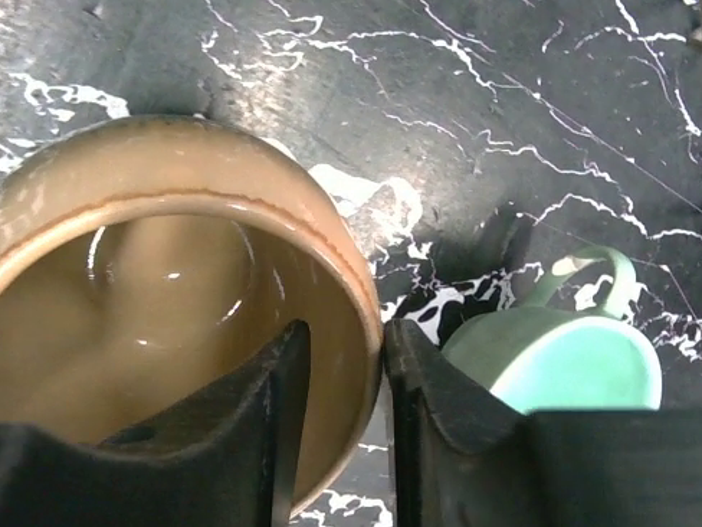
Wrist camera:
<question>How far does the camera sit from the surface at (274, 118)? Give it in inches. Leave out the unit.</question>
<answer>7.5</answer>
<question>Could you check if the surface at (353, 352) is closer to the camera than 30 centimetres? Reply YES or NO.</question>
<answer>YES</answer>
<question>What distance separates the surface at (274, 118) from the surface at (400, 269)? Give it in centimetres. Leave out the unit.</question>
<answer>7.5</answer>
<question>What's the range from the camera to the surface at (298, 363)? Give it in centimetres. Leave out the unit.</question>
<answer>12.3</answer>
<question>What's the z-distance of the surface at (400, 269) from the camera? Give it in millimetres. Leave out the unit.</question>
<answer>223</answer>
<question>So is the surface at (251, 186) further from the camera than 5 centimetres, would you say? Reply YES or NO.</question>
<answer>YES</answer>
